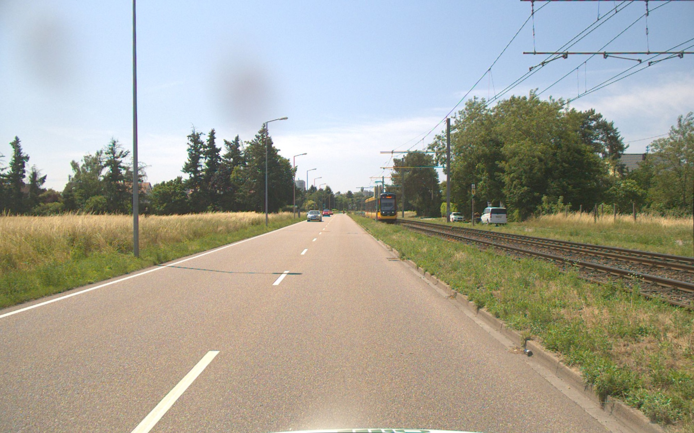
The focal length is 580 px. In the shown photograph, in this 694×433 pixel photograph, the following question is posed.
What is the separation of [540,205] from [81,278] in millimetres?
48155

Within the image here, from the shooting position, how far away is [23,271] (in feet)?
34.8

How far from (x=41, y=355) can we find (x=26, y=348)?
60 cm

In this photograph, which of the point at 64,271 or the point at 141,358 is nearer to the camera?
the point at 141,358

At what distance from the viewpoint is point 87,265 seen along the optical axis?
46.7 ft

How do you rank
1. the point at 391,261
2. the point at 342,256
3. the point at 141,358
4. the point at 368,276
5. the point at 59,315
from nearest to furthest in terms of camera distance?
the point at 141,358 → the point at 59,315 → the point at 368,276 → the point at 391,261 → the point at 342,256

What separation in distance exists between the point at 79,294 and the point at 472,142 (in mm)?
69097

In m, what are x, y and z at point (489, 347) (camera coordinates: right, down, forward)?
(1.56, 1.47, 6.66)

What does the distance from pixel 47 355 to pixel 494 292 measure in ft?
19.6

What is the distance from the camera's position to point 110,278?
43.5 feet

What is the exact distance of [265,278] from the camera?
44.6 ft

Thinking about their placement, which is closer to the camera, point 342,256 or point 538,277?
point 538,277

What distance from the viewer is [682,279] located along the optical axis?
11.3 metres

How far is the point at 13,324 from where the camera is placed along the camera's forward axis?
25.6 feet

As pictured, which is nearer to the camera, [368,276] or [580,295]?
[580,295]

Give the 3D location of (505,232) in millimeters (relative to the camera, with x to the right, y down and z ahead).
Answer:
(9328, 1135, 35559)

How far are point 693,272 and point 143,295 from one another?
40.4 ft

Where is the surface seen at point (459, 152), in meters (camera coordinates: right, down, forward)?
(13.96, -7.60, 76.28)

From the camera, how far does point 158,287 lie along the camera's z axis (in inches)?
464

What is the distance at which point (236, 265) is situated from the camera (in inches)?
651

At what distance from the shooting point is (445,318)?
858cm

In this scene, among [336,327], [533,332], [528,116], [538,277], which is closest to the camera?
[533,332]

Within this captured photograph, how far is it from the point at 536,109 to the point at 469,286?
49.7m
